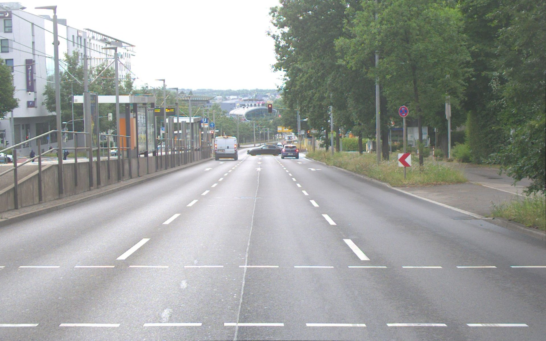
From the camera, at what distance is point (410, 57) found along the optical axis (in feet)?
123

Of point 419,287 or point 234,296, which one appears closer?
point 234,296

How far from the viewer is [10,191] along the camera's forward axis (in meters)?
20.9

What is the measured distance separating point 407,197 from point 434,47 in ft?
31.5

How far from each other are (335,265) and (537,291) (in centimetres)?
298

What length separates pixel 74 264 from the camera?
13.0 m

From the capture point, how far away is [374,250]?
1471cm

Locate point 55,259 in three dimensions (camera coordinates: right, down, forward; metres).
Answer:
(-2.94, 1.26, 13.28)

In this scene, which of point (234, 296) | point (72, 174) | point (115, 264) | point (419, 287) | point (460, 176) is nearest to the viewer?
point (234, 296)

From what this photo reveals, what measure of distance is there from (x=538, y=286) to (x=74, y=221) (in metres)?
11.2

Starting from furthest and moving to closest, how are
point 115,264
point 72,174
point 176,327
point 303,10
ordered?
point 303,10, point 72,174, point 115,264, point 176,327

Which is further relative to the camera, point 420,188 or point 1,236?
point 420,188

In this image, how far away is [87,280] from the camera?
11.4 meters

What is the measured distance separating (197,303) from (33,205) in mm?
14039

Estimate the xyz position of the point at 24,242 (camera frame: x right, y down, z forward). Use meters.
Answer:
(-3.97, 1.21, 15.70)

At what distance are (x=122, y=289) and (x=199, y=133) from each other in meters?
64.1

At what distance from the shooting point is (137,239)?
1630 cm

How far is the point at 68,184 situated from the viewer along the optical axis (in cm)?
2650

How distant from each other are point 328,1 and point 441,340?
41.6 metres

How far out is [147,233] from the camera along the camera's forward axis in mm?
17435

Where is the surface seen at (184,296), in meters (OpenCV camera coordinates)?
(-0.89, 1.32, 10.03)

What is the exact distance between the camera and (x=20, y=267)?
41.2ft

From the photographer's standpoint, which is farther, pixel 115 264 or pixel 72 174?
pixel 72 174
